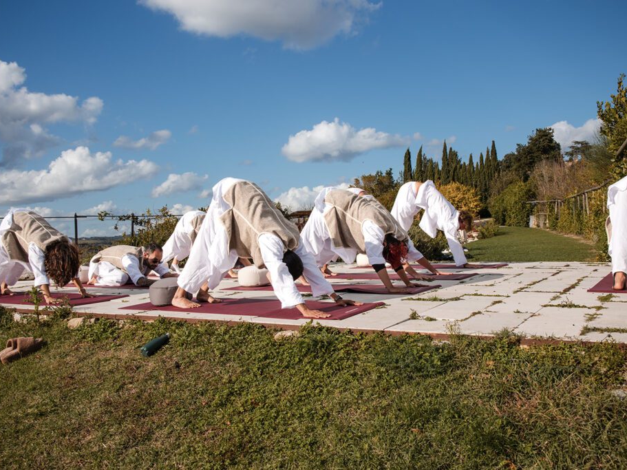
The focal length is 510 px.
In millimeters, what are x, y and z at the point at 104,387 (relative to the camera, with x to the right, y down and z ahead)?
(-1495, 1091, 3686)

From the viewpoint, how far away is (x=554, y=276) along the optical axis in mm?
6981

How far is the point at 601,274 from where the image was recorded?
22.8 ft

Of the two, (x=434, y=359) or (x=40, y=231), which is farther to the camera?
(x=40, y=231)

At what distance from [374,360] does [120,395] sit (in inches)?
69.1

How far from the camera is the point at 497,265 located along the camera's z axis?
9.09 meters

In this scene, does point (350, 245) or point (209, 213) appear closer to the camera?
point (209, 213)

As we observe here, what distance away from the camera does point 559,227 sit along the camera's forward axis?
22177mm

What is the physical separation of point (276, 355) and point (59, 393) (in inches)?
62.6

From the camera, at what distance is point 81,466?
285 centimetres

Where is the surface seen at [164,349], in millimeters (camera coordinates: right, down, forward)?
(-1184, 911, 4088)

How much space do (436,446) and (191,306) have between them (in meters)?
3.32

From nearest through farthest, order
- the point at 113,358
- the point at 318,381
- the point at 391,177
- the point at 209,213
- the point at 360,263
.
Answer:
the point at 318,381
the point at 113,358
the point at 209,213
the point at 360,263
the point at 391,177

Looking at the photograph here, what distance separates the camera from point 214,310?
16.6 feet

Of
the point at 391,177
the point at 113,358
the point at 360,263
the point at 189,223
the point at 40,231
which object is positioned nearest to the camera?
the point at 113,358

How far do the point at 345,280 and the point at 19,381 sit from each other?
4660 millimetres

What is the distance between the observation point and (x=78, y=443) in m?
3.07

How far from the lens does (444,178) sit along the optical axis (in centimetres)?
4363

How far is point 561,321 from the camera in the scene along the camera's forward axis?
371cm

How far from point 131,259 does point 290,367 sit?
17.0 feet

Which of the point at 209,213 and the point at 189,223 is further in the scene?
the point at 189,223

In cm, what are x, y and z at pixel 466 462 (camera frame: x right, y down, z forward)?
(70, 104, 234)

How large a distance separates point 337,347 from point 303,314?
83cm
